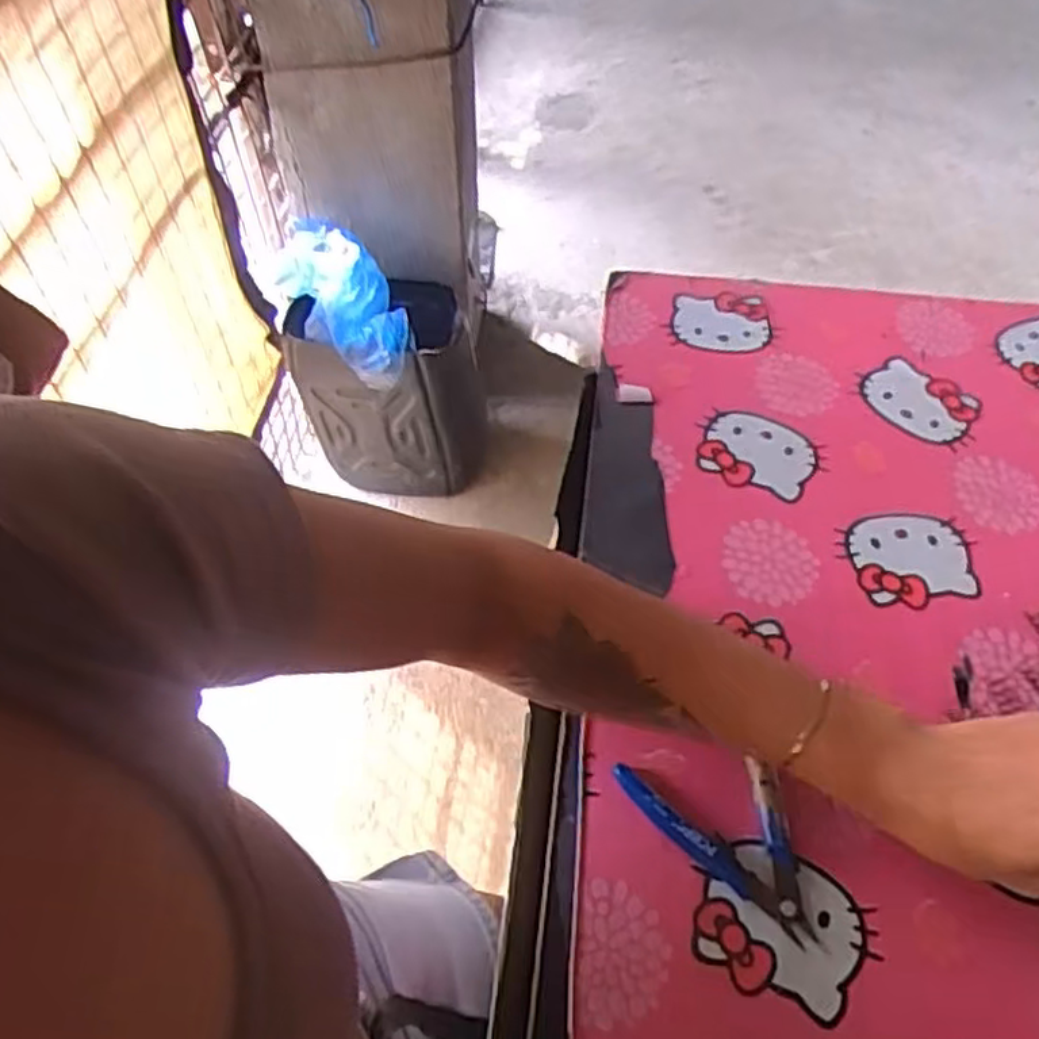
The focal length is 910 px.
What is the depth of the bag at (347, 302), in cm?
142.6
